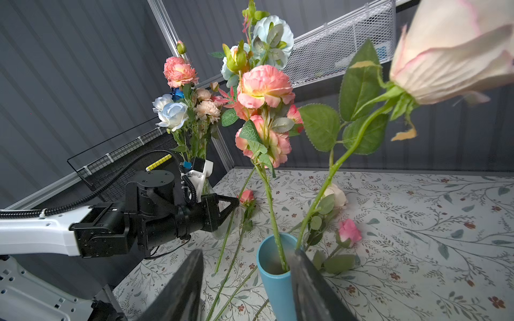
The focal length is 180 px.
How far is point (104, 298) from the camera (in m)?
0.614
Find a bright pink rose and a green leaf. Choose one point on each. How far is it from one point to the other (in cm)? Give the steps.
Bright pink rose: pixel (265, 85), depth ~ 20.5 cm
Green leaf: pixel (320, 117), depth ~ 15.4 cm
Offset across the image ~ 6.2 cm
Depth offset = 20.5 - 15.4 = 5.1 cm
Distance = sqrt(offset across the image**2 + depth offset**2) = sqrt(6.2**2 + 5.1**2) = 8.0 cm
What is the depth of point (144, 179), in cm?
29.0
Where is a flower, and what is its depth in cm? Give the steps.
Position in the image: (174, 116)
Edge pixels: (161, 110), (185, 120)
Size in pixels = sqrt((185 - 161)**2 + (120 - 110)**2) = 26 px
Actual size ~ 6.3 cm
Depth = focal length * actual size / size in pixels = 180 * 6.3 / 26 = 43.6 cm
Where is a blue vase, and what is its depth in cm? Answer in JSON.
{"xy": [275, 279], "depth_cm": 23.8}
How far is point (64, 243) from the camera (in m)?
0.276
